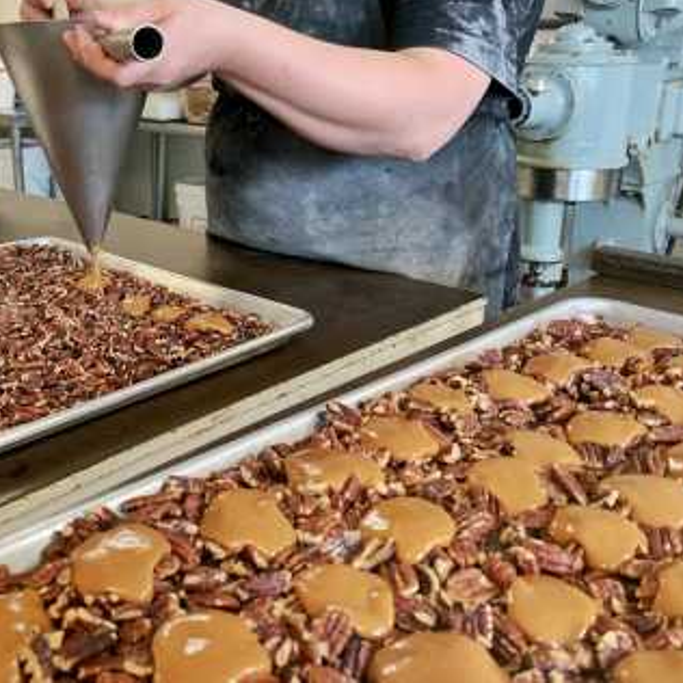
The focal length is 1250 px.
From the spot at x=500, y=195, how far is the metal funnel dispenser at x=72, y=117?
approx. 57.3 cm
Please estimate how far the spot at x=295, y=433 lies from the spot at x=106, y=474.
approx. 16.9 cm
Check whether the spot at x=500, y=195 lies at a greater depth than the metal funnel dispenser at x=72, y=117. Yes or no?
yes
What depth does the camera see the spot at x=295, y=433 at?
approx. 108.6 cm
